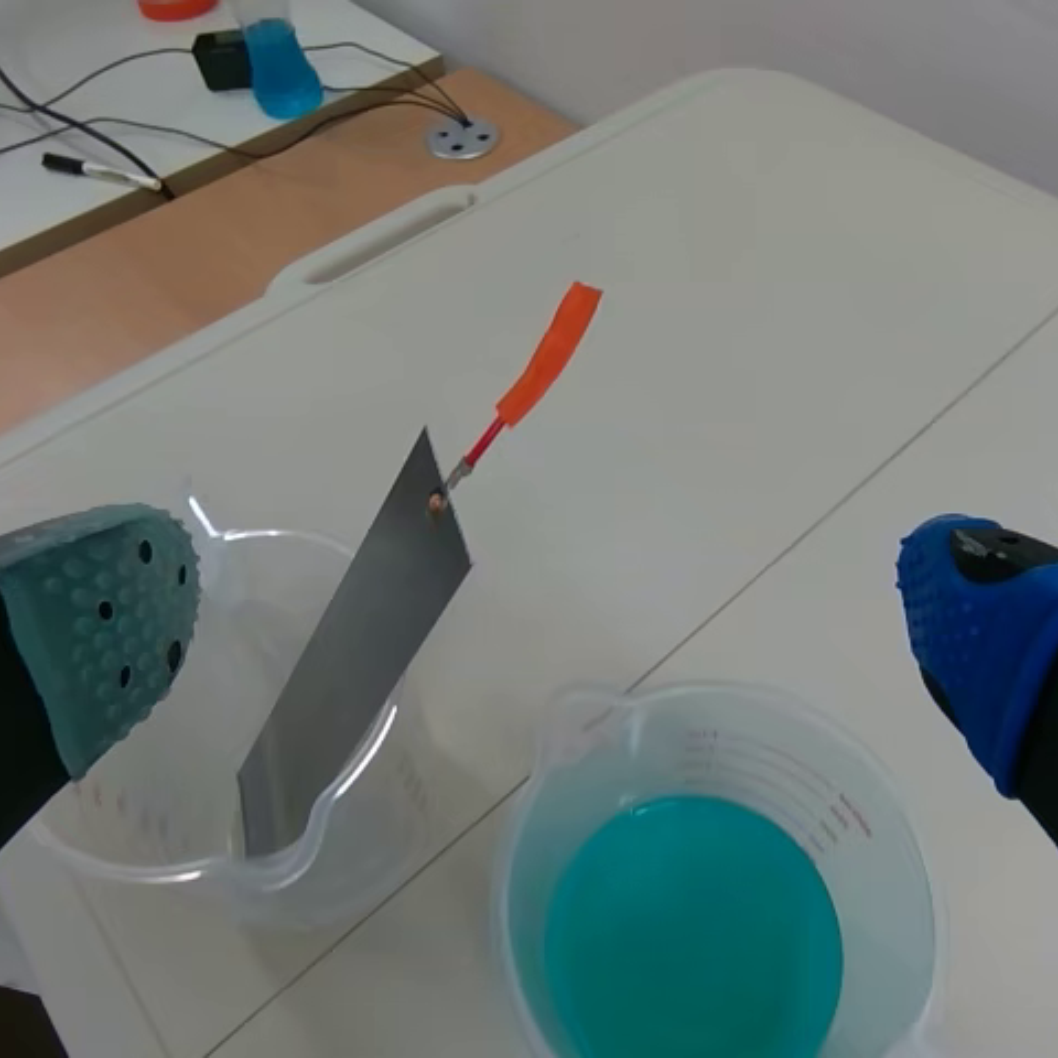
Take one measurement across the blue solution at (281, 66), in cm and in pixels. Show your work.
True size ≈ 6.0 cm
Opposite edges: (252, 81), (303, 55)
Apparent size = √((303 − 252)² + (81 − 55)²) = 57 px
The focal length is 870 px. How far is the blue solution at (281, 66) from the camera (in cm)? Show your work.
Depth = focal length × true size / apparent size = 870 × 6.0 / 57 = 91.6 cm
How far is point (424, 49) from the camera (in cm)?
97.0
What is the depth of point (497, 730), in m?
0.290
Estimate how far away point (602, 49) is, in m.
0.804
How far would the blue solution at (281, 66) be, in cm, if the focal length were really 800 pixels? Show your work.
Depth = focal length × true size / apparent size = 800 × 6.0 / 57 = 84.2 cm
